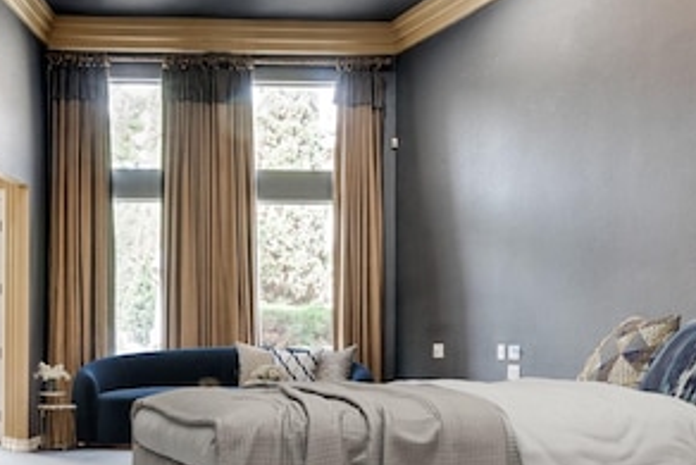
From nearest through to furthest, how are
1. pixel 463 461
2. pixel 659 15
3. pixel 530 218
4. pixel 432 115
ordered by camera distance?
pixel 463 461 < pixel 659 15 < pixel 530 218 < pixel 432 115

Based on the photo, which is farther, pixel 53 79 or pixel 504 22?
pixel 53 79

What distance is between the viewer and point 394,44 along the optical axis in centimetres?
877

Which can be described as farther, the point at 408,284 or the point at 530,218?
the point at 408,284

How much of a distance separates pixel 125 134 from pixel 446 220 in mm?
2602

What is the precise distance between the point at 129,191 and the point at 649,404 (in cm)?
589

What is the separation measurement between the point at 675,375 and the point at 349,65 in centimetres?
520

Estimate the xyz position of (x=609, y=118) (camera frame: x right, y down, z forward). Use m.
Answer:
(1.38, -0.60, 6.19)

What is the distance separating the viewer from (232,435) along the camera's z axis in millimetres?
3298

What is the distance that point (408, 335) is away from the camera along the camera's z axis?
8.46 m

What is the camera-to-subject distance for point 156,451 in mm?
4112

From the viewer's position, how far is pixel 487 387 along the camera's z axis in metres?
4.12

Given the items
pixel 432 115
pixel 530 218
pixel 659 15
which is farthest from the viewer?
pixel 432 115

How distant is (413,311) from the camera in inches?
331

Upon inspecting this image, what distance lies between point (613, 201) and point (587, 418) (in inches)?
111

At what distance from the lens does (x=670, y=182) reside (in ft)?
18.6

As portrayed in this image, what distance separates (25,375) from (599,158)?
439cm

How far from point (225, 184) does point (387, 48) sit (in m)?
1.57

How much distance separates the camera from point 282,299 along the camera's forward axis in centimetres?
882

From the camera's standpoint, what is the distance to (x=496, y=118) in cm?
733

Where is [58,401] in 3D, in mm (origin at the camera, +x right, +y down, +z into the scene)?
(-2115, 1236, 8379)

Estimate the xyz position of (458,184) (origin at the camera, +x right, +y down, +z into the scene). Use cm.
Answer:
(74, -31, 783)
